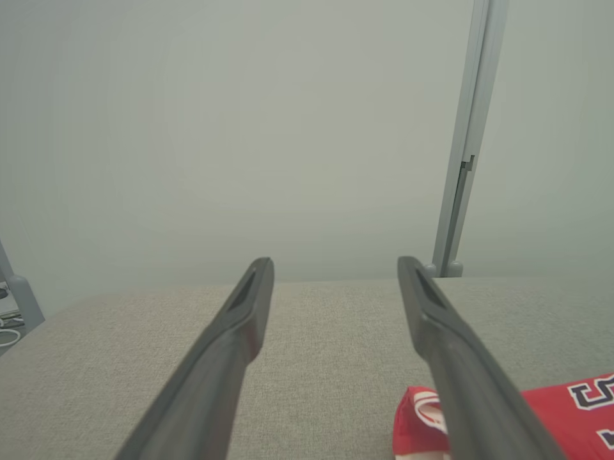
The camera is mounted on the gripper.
From the camera's point of view, which is nearer: the spot at column 122, row 138 or the spot at column 591, row 268?
The spot at column 122, row 138, it seems.
Kindly provide the distance between the spot at column 145, row 60 and the spot at column 341, row 213.
Just about 0.465m.
The spot at column 267, row 390 is how far from the spot at column 122, row 138?
Best guess: 0.581m.
At what distance from the camera does the spot at column 145, row 60 appear?
Approximately 0.592m.
For this image, determine the depth of the spot at column 341, row 213.
0.696m.
Is the spot at column 267, row 390 at less than 0.2m from the camera?
no
Can you tell how far the spot at column 526, row 119 is from the camera?
0.625m, roughly.
What's the depth of the spot at column 563, row 112 in this frame?
The spot at column 563, row 112 sits about 0.616m away.
